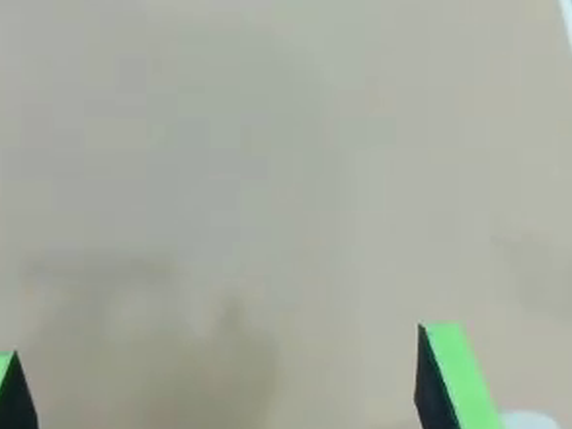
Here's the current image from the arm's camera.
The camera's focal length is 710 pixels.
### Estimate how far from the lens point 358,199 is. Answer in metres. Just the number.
0.419

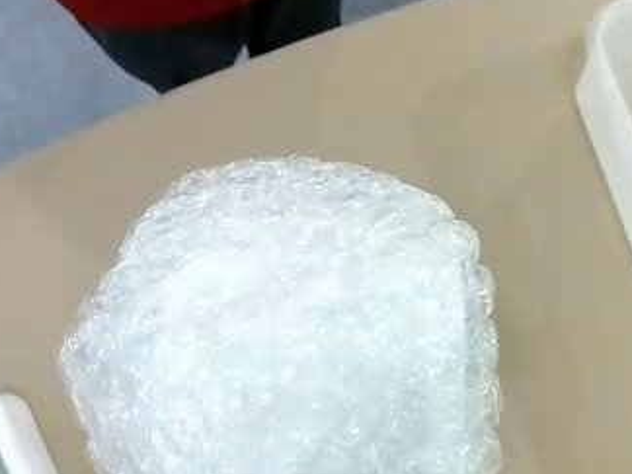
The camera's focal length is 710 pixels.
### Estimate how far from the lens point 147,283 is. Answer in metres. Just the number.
0.102

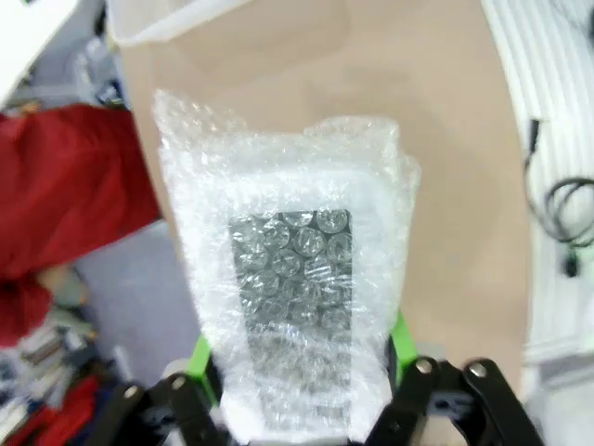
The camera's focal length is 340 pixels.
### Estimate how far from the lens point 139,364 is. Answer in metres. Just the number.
2.249

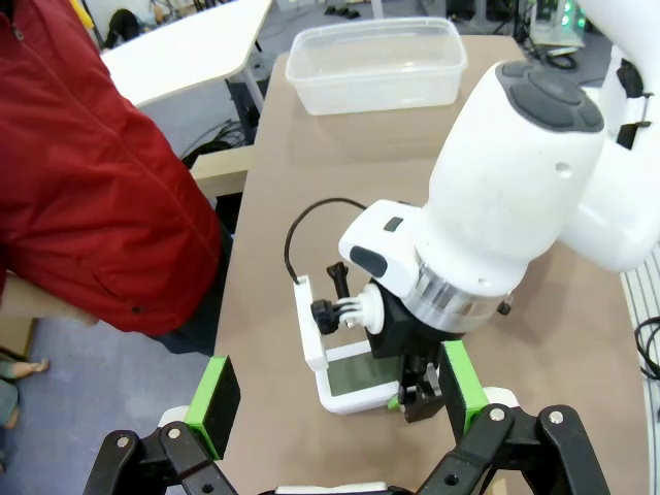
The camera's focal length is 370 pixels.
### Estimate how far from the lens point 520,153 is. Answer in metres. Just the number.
0.160

